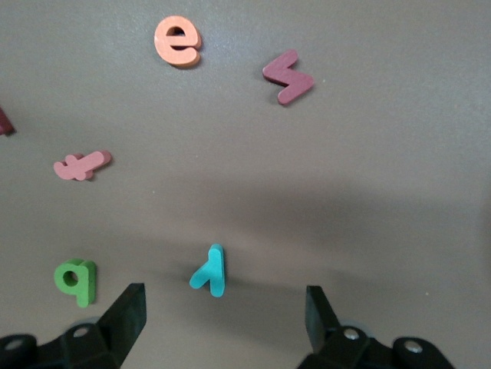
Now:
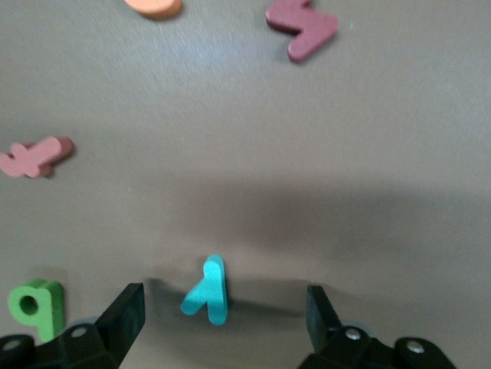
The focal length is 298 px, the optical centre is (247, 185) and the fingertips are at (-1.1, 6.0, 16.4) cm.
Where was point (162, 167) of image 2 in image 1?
[179, 176]
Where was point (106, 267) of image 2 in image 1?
[132, 251]
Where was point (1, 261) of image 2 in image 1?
[48, 243]
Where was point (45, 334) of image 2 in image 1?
[82, 301]
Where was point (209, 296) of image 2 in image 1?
[212, 275]
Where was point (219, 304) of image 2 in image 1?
[219, 282]
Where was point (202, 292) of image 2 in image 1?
[206, 272]
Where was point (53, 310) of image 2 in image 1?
[89, 283]
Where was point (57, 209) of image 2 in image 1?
[96, 205]
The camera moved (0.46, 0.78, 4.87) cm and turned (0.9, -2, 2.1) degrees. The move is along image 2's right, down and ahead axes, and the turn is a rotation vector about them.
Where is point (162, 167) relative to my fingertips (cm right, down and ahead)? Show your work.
Match in image 1: (179, 176)
Lens distortion: small
Without the rotation = (179, 176) rotated by (-0.9, 2, -2.1) degrees = (190, 183)
Parallax in x = 190 - 162 = 28 px
Pixels from centre = 190 - 247 = -57 px
Depth = (focal length * move right - pixels from centre * move ahead) / parallax = (298 * 0.46 - (-57) * 4.87) / 28 = (137.08 - (-277.59)) / 28 = 414.67 / 28 = 14.8 cm
Right of the camera = (x - centre x) * depth / focal length = (162 - 247) * 14.8 / 298 = -4.2 cm
Down from the camera = (y - centre y) * depth / focal length = (167 - 185) * 14.8 / 298 = -0.9 cm
From the fingertips = (right, down, depth) - fingertips = (-4.2, -0.9, 14.8) - (-1.1, 6.0, 16.4) = (-3.1, -6.9, -1.6) cm
Between the fingers? no
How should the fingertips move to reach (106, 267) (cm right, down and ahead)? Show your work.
Match in image 1: (132, 251)
Lens distortion: small
Without the rotation = (132, 251) rotated by (-0.9, 2, -2.1) degrees = (146, 259)
Parallax in x = 146 - 106 = 40 px
Pixels from centre = 146 - 247 = -101 px
Depth = (focal length * move right - pixels from centre * move ahead) / parallax = (298 * 0.46 - (-101) * 4.87) / 40 = (137.08 - (-491.87)) / 40 = 628.95 / 40 = 15.7 cm
Right of the camera = (x - centre x) * depth / focal length = (106 - 247) * 15.7 / 298 = -7.4 cm
Down from the camera = (y - centre y) * depth / focal length = (267 - 185) * 15.7 / 298 = 4.3 cm
From the fingertips = (right, down, depth) - fingertips = (-7.4, 4.3, 15.7) - (-1.1, 6.0, 16.4) = (-6.3, -1.7, -0.7) cm
Between the fingers? no
